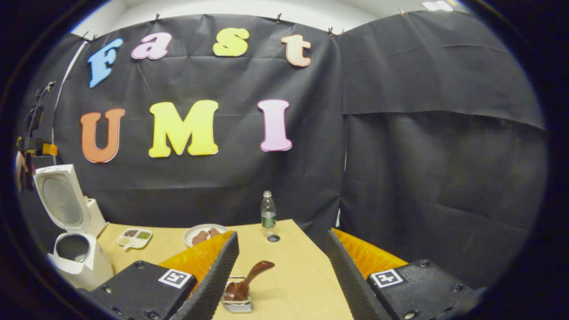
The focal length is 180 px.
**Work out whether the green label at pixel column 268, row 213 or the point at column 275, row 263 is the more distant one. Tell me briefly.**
Farther: the green label at pixel column 268, row 213

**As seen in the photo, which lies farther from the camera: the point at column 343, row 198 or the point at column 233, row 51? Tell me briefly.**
The point at column 343, row 198, I'd say.

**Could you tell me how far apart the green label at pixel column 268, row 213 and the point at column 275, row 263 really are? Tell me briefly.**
Best guess: 22.7 cm.

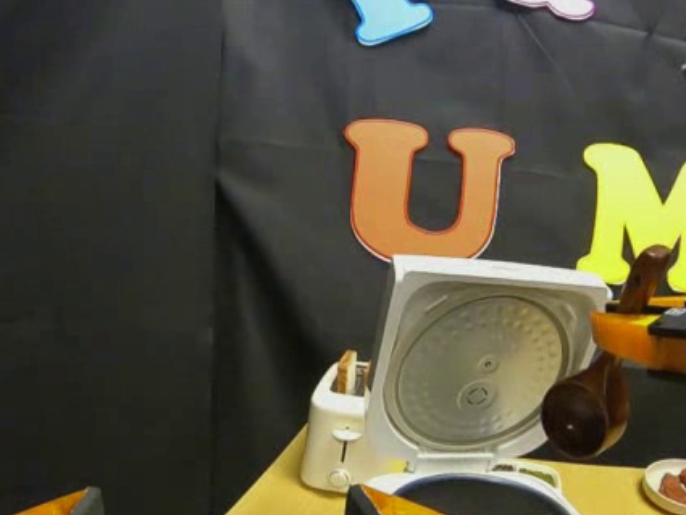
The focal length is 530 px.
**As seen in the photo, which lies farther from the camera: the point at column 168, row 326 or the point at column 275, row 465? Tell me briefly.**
The point at column 168, row 326, I'd say.

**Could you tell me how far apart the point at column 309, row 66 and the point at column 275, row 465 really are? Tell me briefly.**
Best guess: 81.9 cm.

